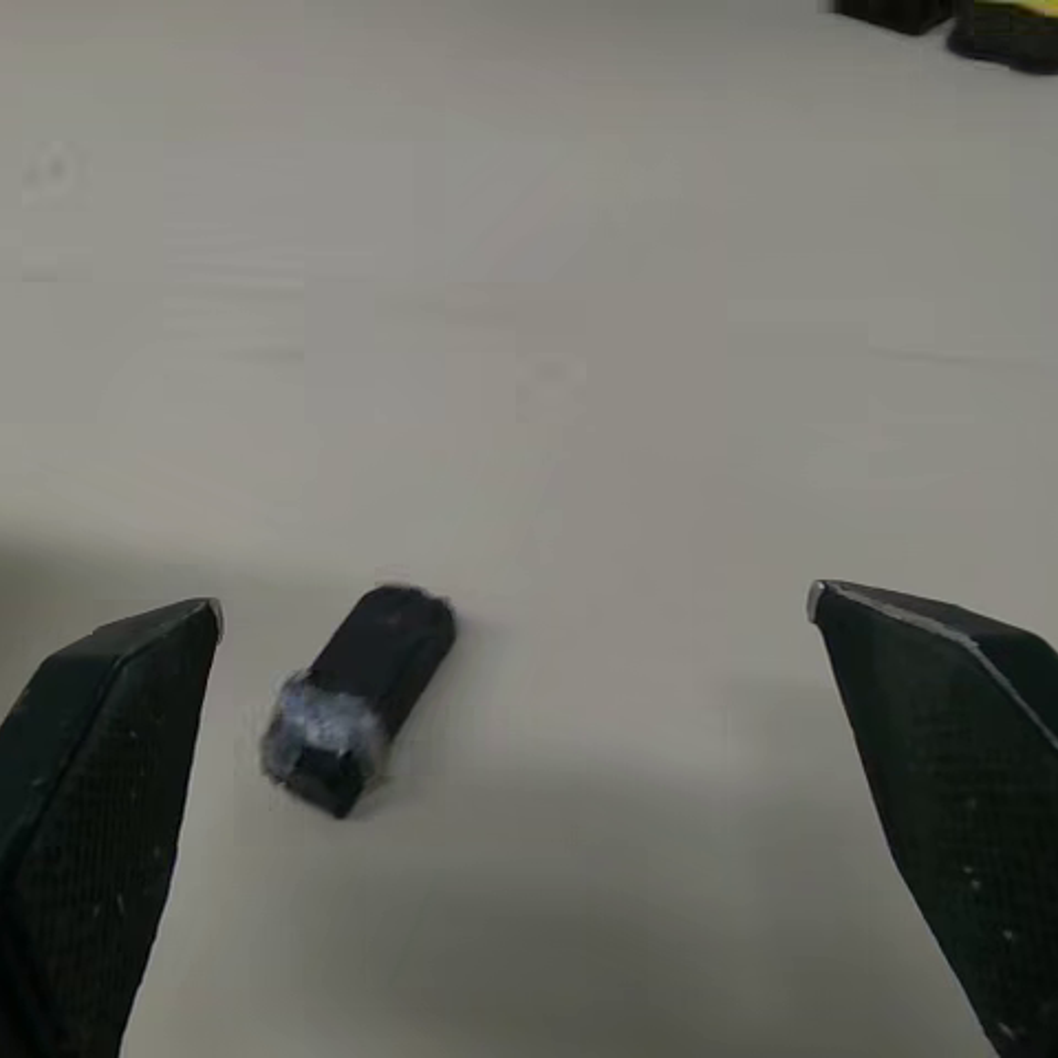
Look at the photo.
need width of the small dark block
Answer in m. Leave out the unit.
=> 0.019
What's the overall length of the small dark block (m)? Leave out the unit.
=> 0.042
